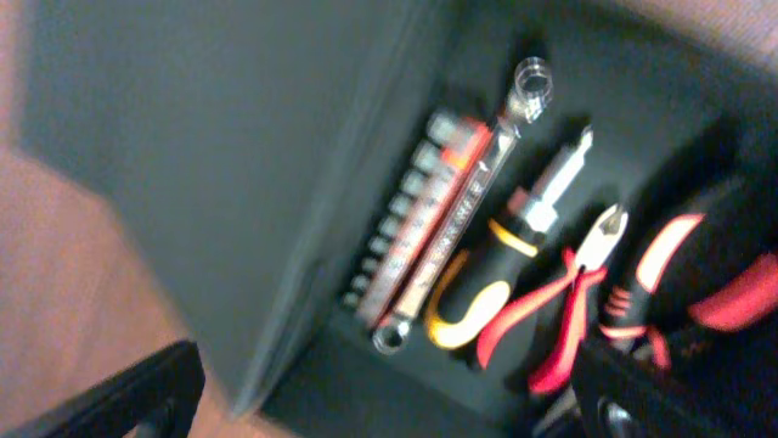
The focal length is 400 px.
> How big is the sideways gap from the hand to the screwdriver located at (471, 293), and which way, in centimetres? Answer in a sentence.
The off-center distance of the screwdriver located at (471, 293) from the gripper centerline is 4.0 centimeters to the right.
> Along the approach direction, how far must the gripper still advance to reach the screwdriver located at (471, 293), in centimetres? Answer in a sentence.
Ignoring sideways offset, the screwdriver located at (471, 293) is ahead of the fingertips along the gripper's axis by 8.5 centimeters.
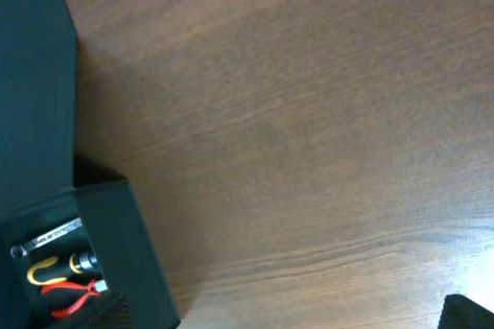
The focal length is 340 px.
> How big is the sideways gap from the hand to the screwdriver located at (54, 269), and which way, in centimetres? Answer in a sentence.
The off-center distance of the screwdriver located at (54, 269) from the gripper centerline is 26.6 centimeters to the left.
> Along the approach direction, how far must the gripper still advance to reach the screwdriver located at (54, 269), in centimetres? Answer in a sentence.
Ignoring sideways offset, the screwdriver located at (54, 269) is ahead of the fingertips along the gripper's axis by 23.7 centimeters.
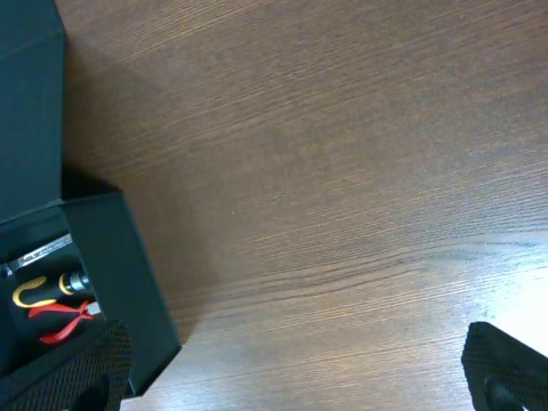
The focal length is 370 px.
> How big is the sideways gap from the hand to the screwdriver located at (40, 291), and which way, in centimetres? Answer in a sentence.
The off-center distance of the screwdriver located at (40, 291) from the gripper centerline is 27.0 centimeters to the left.
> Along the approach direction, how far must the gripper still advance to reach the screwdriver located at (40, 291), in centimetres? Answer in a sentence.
Ignoring sideways offset, the screwdriver located at (40, 291) is ahead of the fingertips along the gripper's axis by 23.8 centimeters.
